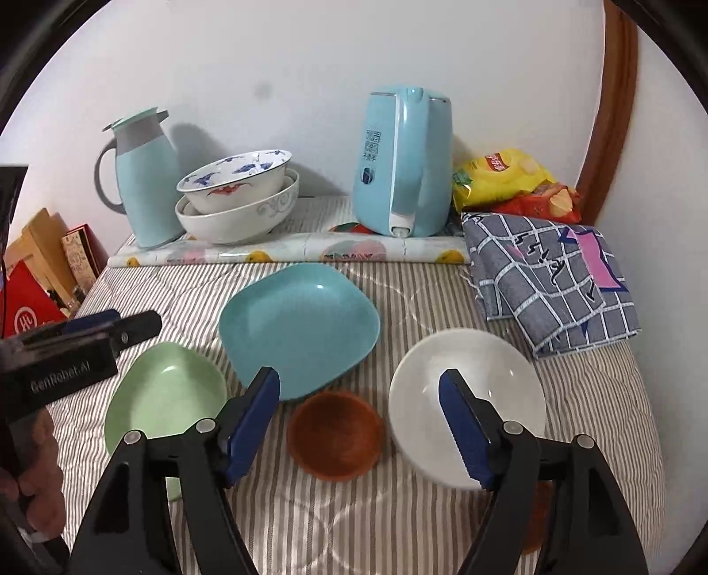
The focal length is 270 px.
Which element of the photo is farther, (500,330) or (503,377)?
(500,330)

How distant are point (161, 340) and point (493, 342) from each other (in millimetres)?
350

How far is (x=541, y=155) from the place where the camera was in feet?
1.285

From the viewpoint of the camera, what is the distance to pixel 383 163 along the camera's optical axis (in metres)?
0.301

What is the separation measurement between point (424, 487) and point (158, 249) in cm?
47.4

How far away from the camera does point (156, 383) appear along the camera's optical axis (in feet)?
0.699

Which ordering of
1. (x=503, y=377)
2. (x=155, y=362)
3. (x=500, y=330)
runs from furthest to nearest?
(x=500, y=330) → (x=155, y=362) → (x=503, y=377)

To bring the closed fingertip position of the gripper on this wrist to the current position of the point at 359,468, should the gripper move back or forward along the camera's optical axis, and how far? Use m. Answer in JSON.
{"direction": "forward", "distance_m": 0.037}

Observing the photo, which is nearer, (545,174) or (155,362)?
(155,362)

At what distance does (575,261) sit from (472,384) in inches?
9.45

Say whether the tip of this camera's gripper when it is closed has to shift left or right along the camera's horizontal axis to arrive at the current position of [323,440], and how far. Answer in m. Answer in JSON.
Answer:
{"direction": "left", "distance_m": 0.030}

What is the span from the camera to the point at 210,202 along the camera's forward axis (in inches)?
11.55

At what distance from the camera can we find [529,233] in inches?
11.33

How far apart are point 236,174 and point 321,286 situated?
0.944 feet

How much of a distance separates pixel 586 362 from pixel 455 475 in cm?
24.4

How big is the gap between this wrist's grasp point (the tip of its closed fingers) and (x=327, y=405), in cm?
9.0

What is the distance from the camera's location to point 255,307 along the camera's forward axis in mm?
281

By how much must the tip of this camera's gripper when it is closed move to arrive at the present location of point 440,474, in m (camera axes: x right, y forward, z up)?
(0.049, 0.009, -0.070)

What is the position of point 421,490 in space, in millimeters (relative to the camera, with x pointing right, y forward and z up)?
(49, 174, -148)

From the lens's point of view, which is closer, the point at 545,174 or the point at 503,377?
the point at 503,377

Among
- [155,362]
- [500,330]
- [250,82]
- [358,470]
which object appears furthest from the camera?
[250,82]

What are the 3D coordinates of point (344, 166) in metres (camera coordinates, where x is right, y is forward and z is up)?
(-0.027, 0.440, 0.238)

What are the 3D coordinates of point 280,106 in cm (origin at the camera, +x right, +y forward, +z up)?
(-13.1, 35.2, 32.3)

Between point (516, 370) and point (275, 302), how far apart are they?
9.66 inches

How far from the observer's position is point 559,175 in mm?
415

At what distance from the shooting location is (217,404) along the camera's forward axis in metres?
0.193

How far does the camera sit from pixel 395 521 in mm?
157
